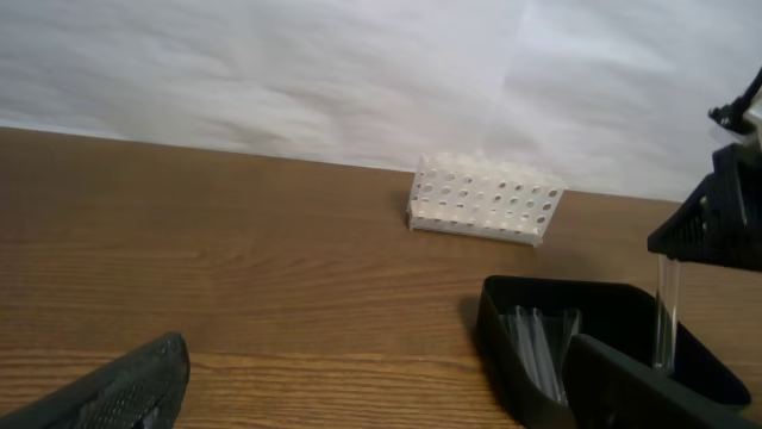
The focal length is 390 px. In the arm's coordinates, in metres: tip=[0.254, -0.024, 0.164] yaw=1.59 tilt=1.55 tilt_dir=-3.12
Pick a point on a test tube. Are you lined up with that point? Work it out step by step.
Test tube: at (667, 312)
Going straight down, the gripper lands: below the picture
Gap right in the picture ≈ 0.267 m
Gap up in the picture ≈ 0.203 m
Picture right, in the arm's axes = (cos(yaw), sin(yaw)) = (cos(1.59), sin(1.59)) = (-0.019, 1.000)
Picture up, in the arm's axes = (-sin(yaw), cos(yaw)) = (-1.000, -0.019)
Move = gap right * picture right + gap up * picture up = 0.267 * (-0.019, 1.000) + 0.203 * (-1.000, -0.019) = (-0.208, 0.263) m
Goal = tip + move = (0.254, -0.024) + (-0.208, 0.263) = (0.046, 0.239) m
Length of the move = sqrt((-0.208)^2 + 0.263^2) = 0.335 m
Lined up (within 0.02 m)? 0.335 >= 0.02, so no
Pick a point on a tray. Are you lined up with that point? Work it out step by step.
Tray: at (506, 346)
Going straight down, the gripper lands: below the picture
Gap right in the picture ≈ 0.122 m
Gap up in the picture ≈ 0.161 m
Picture right, in the arm's axes = (cos(yaw), sin(yaw)) = (cos(1.59), sin(1.59)) = (-0.019, 1.000)
Picture up, in the arm's axes = (-sin(yaw), cos(yaw)) = (-1.000, -0.019)
Move = gap right * picture right + gap up * picture up = 0.122 * (-0.019, 1.000) + 0.161 * (-1.000, -0.019) = (-0.163, 0.119) m
Goal = tip + move = (0.254, -0.024) + (-0.163, 0.119) = (0.091, 0.095) m
Length of the move = sqrt((-0.163)^2 + 0.119^2) = 0.202 m
Lined up (within 0.02 m)? 0.202 >= 0.02, so no
